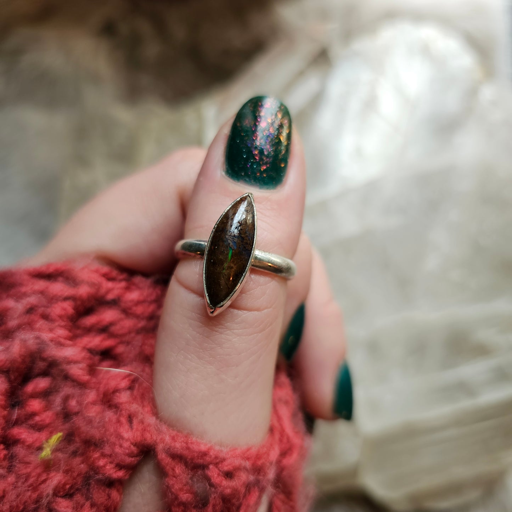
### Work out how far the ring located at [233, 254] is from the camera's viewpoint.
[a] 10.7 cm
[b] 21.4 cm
[a]

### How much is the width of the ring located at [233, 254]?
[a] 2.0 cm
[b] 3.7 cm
[a]

